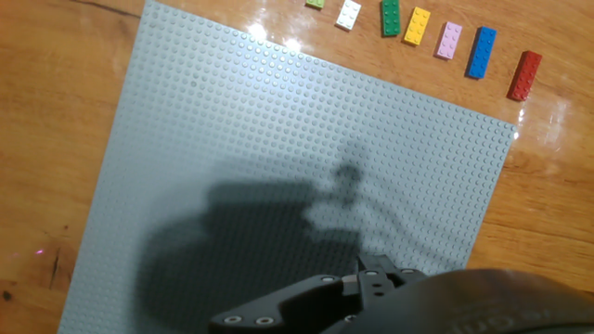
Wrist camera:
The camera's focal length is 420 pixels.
camera distance: point (561,144) less than point (14,172)? Write 1 for yes and 0 for no. 0
Please determine whether point (564,203) is closer to the camera than point (8,208). Write 1 for yes and 0 for no. 0
What's the as-the-crow-flies distance from point (564,203) to point (561,144)? Use centimetres. Leave out the unit. 6.6
